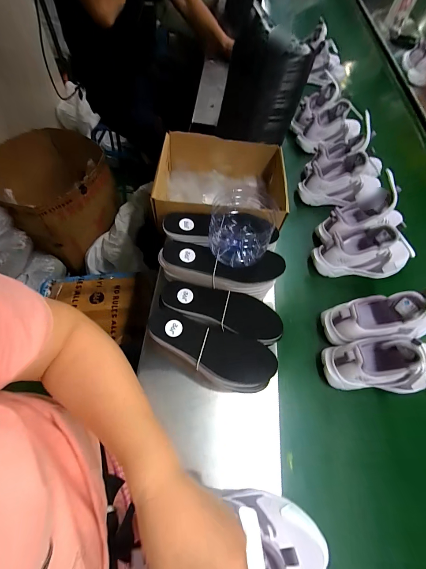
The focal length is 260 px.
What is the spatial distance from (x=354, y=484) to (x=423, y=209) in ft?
2.62

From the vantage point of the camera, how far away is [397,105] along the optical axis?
1187 millimetres

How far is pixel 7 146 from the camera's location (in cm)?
110.1

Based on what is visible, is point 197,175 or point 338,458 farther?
point 197,175

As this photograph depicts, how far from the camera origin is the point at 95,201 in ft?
3.55

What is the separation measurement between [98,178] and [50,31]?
1527 mm

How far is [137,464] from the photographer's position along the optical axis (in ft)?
0.64

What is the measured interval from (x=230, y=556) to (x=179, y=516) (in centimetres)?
4.0

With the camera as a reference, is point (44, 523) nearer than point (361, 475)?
Yes

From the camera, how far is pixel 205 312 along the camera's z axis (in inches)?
17.58

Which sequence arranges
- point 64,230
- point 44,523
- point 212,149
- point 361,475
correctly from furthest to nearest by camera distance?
point 64,230 > point 212,149 > point 361,475 > point 44,523

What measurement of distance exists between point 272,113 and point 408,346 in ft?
1.74

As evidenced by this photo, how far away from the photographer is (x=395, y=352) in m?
0.48

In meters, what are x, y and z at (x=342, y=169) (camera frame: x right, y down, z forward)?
(0.329, -0.291, 0.674)

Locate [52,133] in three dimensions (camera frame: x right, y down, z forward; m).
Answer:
(-0.685, -0.643, 1.131)

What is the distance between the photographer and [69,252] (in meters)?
1.17

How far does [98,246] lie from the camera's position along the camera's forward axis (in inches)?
48.72

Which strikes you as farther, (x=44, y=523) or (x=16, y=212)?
(x=16, y=212)

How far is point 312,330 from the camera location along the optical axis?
1.760ft

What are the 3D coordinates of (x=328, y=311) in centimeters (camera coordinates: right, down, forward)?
(23.0, 5.3, 52.8)

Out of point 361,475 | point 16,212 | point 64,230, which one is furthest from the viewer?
point 64,230

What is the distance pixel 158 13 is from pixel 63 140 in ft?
2.91

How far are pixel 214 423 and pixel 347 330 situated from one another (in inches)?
11.13
